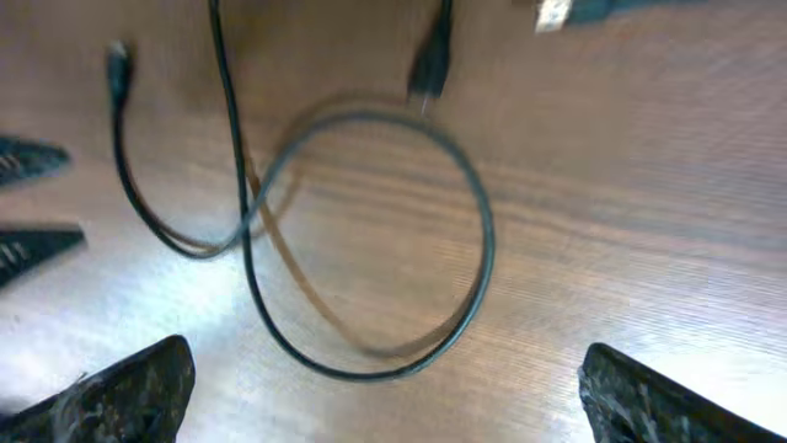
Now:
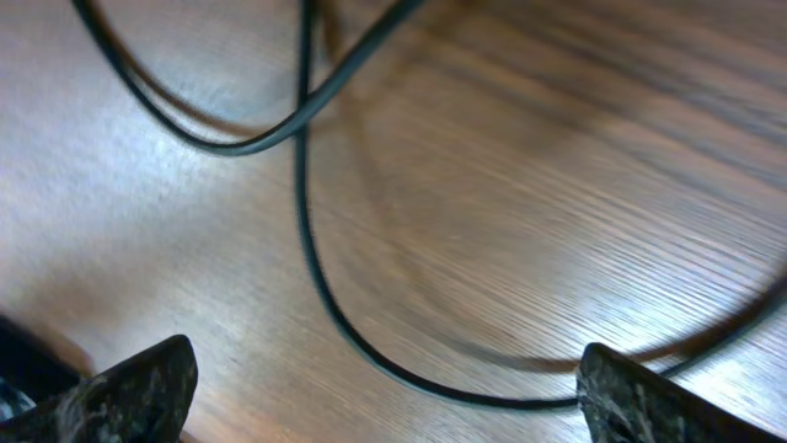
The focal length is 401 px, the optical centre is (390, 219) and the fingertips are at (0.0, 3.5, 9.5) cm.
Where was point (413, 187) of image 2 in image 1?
[310, 253]
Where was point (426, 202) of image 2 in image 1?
[319, 260]
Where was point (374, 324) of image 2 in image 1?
[310, 349]
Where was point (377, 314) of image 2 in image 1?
[309, 341]
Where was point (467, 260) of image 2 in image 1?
[349, 289]
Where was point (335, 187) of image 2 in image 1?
[269, 265]
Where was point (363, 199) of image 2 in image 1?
[284, 267]
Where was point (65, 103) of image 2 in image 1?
[120, 256]
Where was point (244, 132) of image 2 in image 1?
[218, 245]
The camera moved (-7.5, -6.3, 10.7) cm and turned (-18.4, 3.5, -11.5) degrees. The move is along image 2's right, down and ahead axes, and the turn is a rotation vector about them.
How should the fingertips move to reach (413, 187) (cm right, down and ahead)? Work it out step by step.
In image 1: (310, 253)
Lens distortion: small
Without the rotation = (310, 253) rotated by (18.4, -3.5, 11.5) degrees = (289, 102)
Parallax in x = 289 - 413 = -124 px
Pixels from centre = 289 - 390 = -101 px
Depth = (focal length * move right - pixels from centre * move ahead) / parallax = (401 * (-7.5) - (-101) * 10.7) / (-124) = (-3007.5 - (-1080.7)) / (-124) = -1926.8 / (-124) = 15.5 cm
Right of the camera = (x - centre x) * depth / focal length = (413 - 390) * 15.5 / 401 = 0.9 cm
Down from the camera = (y - centre y) * depth / focal length = (187 - 219) * 15.5 / 401 = -1.2 cm
Offset = (right, down, depth) - fingertips = (0.9, -1.2, 15.5) - (0.0, 3.5, 9.5) = (0.9, -4.7, 6.0) cm
Is that point where the fingertips would close? no
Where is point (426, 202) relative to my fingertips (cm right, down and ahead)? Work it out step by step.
In image 1: (319, 260)
Lens distortion: small
Without the rotation = (319, 260) rotated by (18.4, -3.5, 11.5) degrees = (298, 112)
Parallax in x = 298 - 426 = -128 px
Pixels from centre = 298 - 390 = -92 px
Depth = (focal length * move right - pixels from centre * move ahead) / parallax = (401 * (-7.5) - (-92) * 10.7) / (-128) = (-3007.5 - (-984.4)) / (-128) = -2023.1 / (-128) = 15.8 cm
Right of the camera = (x - centre x) * depth / focal length = (426 - 390) * 15.8 / 401 = 1.4 cm
Down from the camera = (y - centre y) * depth / focal length = (202 - 219) * 15.8 / 401 = -0.7 cm
Offset = (right, down, depth) - fingertips = (1.4, -0.7, 15.8) - (0.0, 3.5, 9.5) = (1.4, -4.2, 6.3) cm
Is that point where the fingertips would close? no
